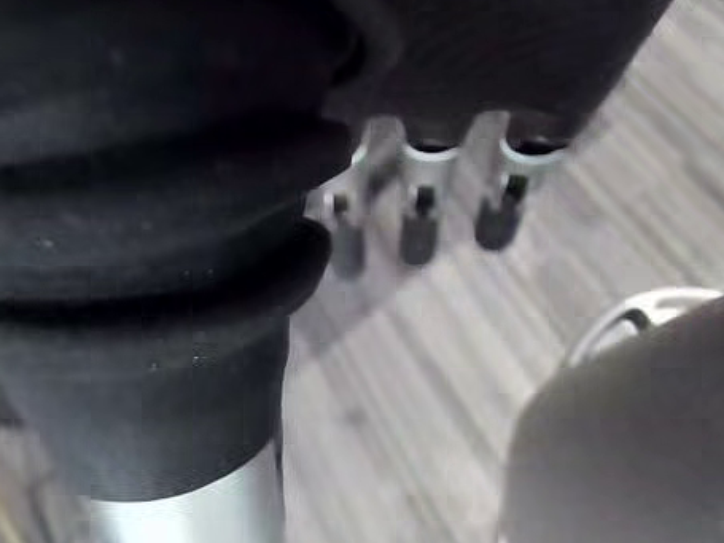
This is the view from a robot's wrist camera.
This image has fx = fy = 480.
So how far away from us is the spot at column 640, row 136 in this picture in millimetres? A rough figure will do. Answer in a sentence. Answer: The distance from the camera to the spot at column 640, row 136 is 594 mm.
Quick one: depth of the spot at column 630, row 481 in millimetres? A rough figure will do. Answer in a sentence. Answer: The camera sees the spot at column 630, row 481 at a depth of 132 mm.
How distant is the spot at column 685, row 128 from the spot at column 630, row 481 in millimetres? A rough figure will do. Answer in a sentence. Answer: Measured point to point, the spot at column 630, row 481 and the spot at column 685, row 128 are 581 mm apart.
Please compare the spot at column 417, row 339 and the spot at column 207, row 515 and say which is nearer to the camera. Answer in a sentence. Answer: Measured from the camera, the closer of the spot at column 417, row 339 and the spot at column 207, row 515 is the spot at column 207, row 515.
